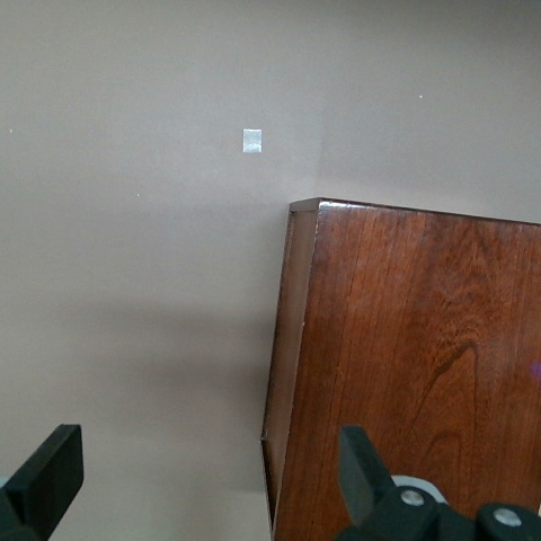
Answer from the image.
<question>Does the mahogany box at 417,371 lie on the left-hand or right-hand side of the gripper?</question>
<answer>right</answer>
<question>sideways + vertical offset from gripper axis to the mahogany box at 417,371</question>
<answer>6.9 in right, then 1.8 in down</answer>
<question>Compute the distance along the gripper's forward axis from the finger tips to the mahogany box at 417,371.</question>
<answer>9.2 in</answer>
